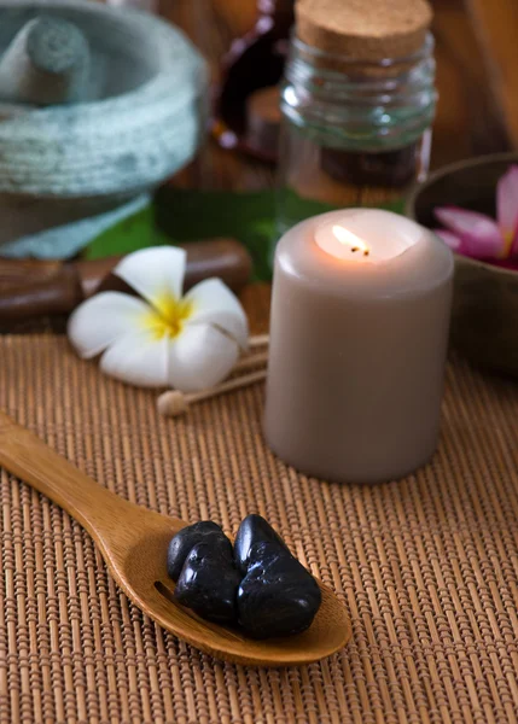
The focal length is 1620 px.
lens-to-glass jar at (351, 130) distance: 68.0 centimetres
larger camera distance pixel (382, 191) or the beige pillar candle at (356, 346): pixel (382, 191)
sensor-to-wooden stick at (184, 401) distance: 62.1 centimetres
distance from camera to the bottle neck at (360, 97): 67.3 centimetres
